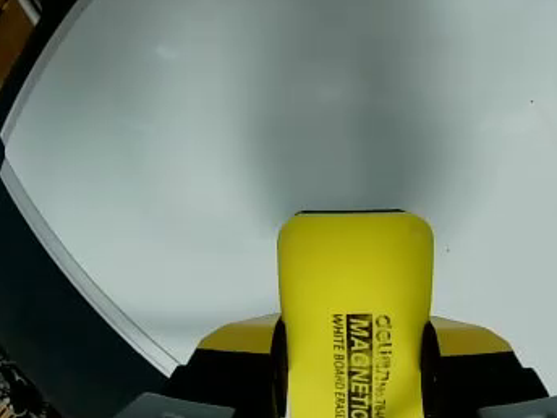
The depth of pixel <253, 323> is 10 centimeters.
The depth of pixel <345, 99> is 17 centimeters.
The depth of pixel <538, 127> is 15 centimeters.
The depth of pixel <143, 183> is 19 centimeters.
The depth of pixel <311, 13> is 17 centimeters.
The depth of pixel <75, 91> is 20 centimeters.
